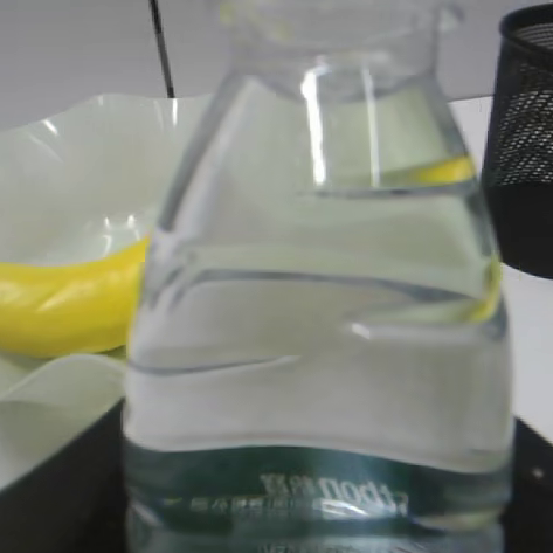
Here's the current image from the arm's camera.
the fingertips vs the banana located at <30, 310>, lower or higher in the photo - Lower.
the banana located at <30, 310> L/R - Left.
